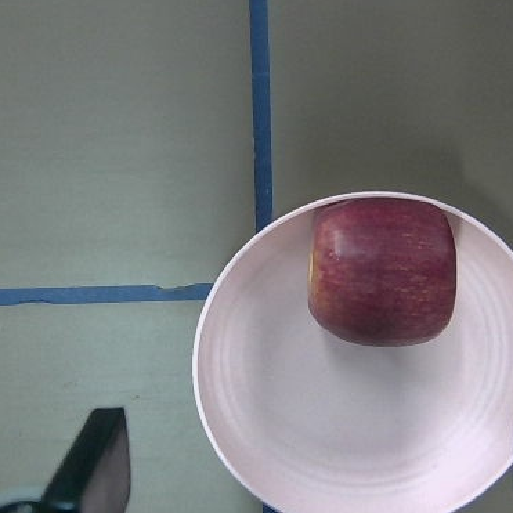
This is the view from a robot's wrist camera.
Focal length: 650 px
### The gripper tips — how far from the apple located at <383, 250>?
0.146 meters

